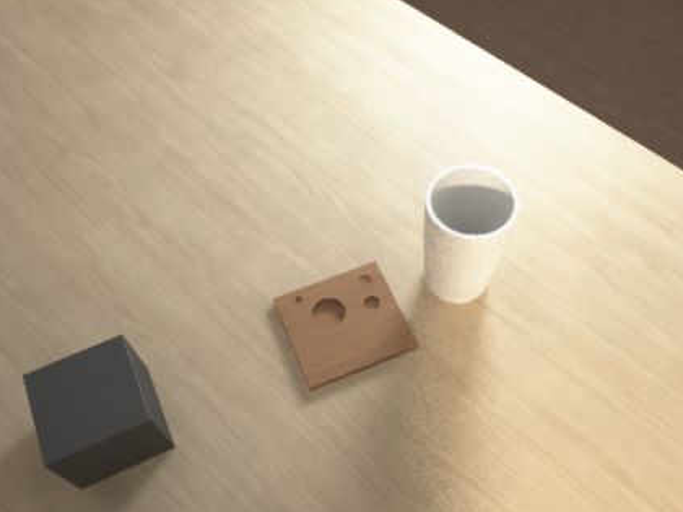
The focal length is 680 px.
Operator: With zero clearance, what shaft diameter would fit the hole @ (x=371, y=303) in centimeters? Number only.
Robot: 2
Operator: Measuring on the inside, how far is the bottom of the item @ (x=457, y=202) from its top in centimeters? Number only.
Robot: 15
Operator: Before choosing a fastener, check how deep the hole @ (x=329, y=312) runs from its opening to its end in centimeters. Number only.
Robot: 1
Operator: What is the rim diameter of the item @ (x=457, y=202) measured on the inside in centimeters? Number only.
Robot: 8
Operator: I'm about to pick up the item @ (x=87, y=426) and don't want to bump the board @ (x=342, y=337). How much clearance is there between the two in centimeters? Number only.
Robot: 15
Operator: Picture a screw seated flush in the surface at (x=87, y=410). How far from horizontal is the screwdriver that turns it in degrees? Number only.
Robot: 90
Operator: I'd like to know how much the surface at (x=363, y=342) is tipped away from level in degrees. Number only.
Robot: 0
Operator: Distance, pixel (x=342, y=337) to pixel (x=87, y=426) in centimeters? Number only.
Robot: 28
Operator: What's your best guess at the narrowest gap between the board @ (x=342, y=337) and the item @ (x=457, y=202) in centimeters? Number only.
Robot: 4
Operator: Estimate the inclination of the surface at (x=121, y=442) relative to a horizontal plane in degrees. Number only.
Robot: 89
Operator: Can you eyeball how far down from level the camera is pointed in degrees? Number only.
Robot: 58
